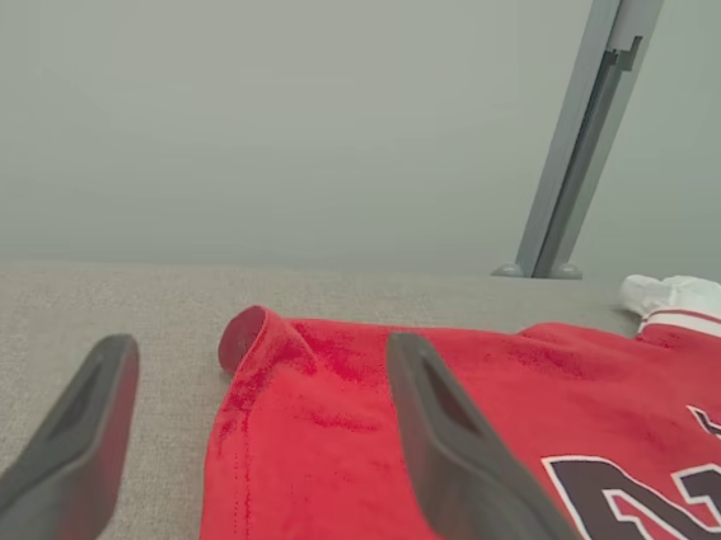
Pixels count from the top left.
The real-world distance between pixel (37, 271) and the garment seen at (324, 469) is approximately 11 inches.
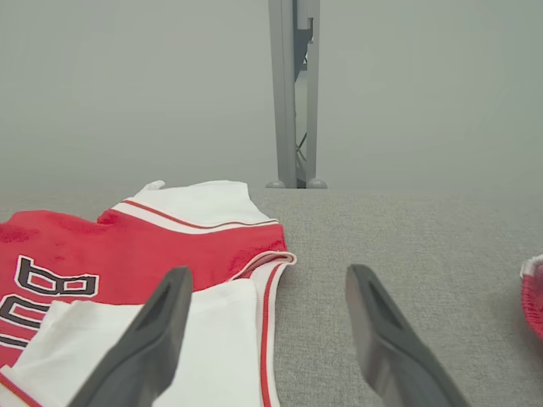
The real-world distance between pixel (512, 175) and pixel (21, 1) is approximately 34 inches.
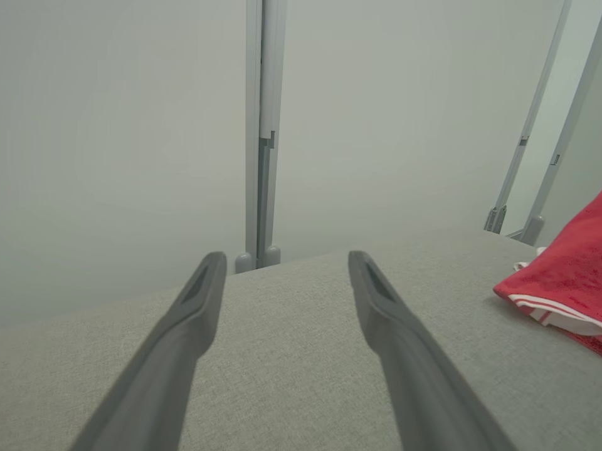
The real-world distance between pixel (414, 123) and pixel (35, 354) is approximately 34 inches.
